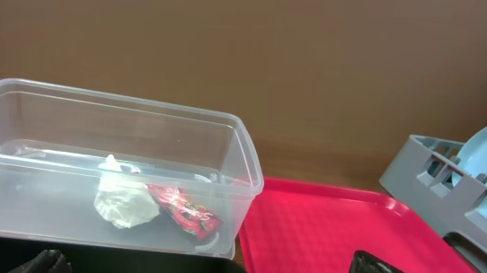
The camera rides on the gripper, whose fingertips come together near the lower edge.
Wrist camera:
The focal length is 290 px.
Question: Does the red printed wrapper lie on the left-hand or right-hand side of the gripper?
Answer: Left for the red printed wrapper.

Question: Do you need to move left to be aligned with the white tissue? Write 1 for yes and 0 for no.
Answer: 1

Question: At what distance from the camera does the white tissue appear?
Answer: Estimated at 26.7 cm.

